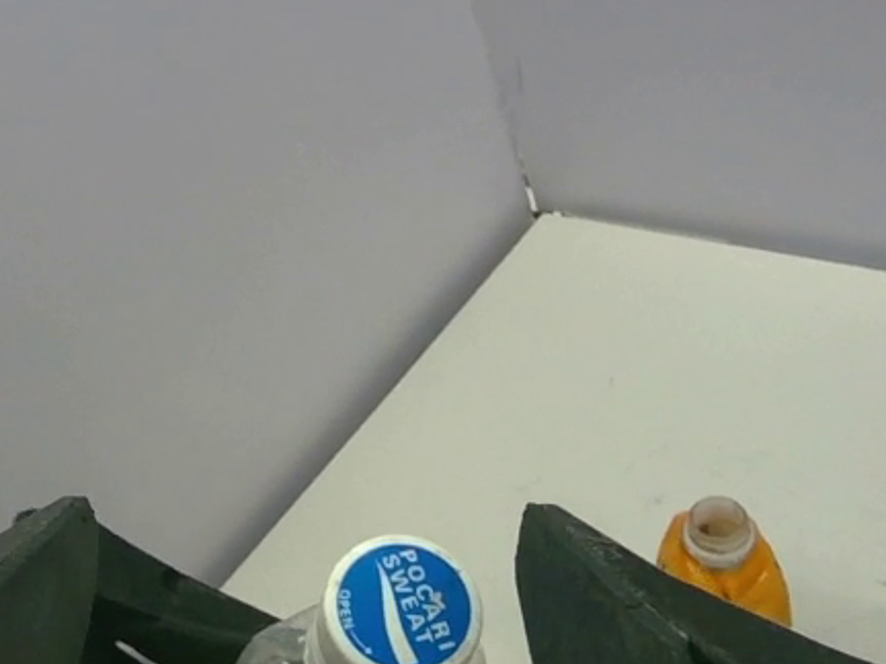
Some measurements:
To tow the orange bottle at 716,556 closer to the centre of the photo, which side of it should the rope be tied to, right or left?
left
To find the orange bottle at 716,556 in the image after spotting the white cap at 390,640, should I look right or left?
right
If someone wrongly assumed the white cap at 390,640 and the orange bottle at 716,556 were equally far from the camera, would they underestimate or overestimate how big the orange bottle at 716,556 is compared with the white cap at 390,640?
underestimate
